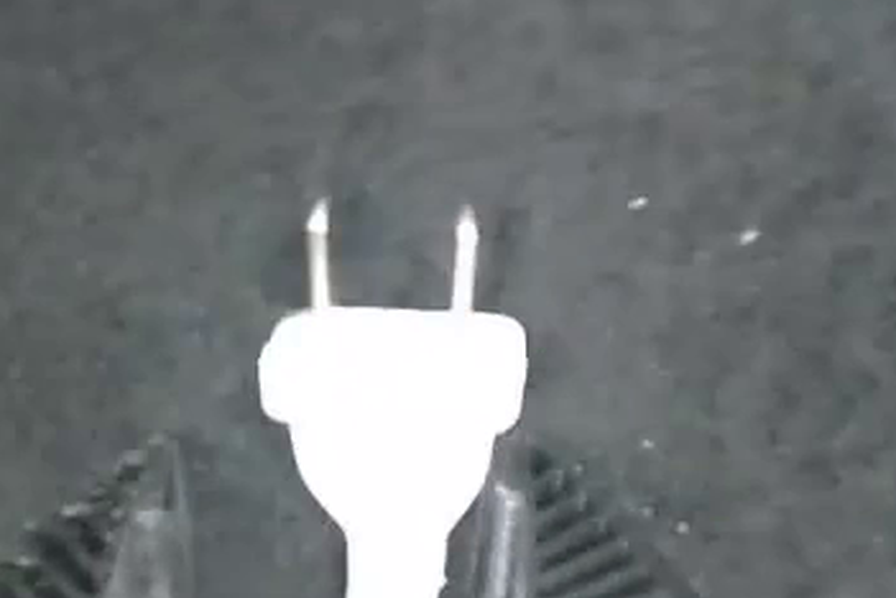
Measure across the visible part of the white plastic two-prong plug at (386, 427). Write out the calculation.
Real size ≈ 2.4 cm
Edge pixels: (257, 382), (488, 464)
Size in pixels = sqrt((488 - 257)^2 + (464 - 382)^2) = 245 px
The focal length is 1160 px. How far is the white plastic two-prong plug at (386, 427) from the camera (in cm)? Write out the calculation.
Distance from the camera = focal length * real size / size in pixels = 1160 * 2.4 / 245 = 11.4 cm
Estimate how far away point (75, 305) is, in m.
0.12
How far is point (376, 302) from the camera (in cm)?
11.5
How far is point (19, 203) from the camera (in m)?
0.11
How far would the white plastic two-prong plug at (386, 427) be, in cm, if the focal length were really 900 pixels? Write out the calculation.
Distance from the camera = focal length * real size / size in pixels = 900 * 2.4 / 245 = 8.8 cm
